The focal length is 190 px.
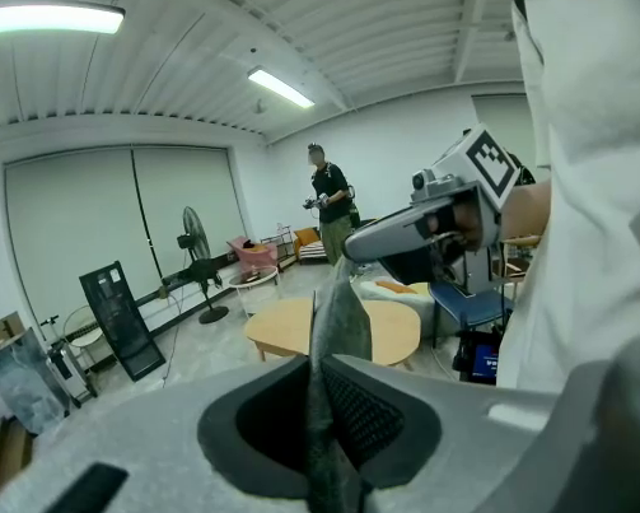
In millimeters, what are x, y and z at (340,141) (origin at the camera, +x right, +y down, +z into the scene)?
(417, -2284, 3493)

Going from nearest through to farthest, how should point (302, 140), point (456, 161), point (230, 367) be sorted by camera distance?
point (456, 161) → point (230, 367) → point (302, 140)

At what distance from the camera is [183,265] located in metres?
2.638

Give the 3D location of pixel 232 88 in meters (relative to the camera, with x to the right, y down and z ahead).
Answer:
(-1.197, -2.356, 2.015)

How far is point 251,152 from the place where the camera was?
370.7cm

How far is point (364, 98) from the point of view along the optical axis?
288.9 cm

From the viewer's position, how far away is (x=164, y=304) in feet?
6.995

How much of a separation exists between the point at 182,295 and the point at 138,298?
0.640 metres

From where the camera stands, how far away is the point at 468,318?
0.809 m

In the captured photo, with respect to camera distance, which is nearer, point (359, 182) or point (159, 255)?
point (159, 255)

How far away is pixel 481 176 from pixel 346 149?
12.958ft

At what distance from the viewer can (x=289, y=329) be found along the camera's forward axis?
1047 millimetres

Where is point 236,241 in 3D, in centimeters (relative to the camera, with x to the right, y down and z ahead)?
(-147.7, -27.4, 319.2)

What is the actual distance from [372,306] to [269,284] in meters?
1.997

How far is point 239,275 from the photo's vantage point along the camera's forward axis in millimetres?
2354

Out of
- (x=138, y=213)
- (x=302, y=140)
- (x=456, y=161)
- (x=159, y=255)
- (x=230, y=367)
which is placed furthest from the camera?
(x=302, y=140)

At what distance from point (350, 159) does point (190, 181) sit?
295.6 centimetres

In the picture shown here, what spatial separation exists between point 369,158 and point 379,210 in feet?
3.341

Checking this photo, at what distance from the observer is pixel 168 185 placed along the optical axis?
2404 millimetres

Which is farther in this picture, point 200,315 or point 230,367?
point 200,315

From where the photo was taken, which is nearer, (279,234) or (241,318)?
(241,318)

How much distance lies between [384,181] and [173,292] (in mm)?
4020

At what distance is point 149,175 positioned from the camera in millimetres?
2123
